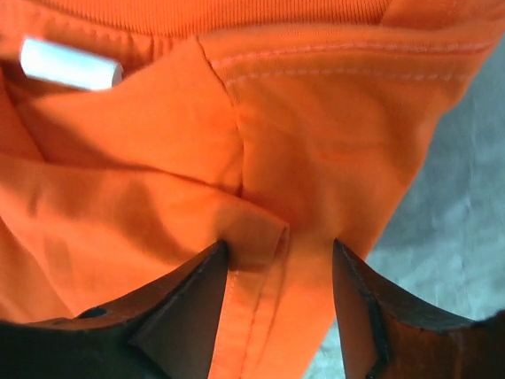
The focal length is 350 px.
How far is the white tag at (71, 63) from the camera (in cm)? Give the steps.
Real span ≈ 1.2 cm
Edges: (66, 85), (75, 49)
Span in the image = sqrt((75 - 66)^2 + (85 - 49)^2) = 37 px
Depth = focal length * real span / span in the image = 350 * 1.2 / 37 = 11.4 cm
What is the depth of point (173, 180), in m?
0.133
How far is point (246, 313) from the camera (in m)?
0.161
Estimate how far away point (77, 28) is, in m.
0.114
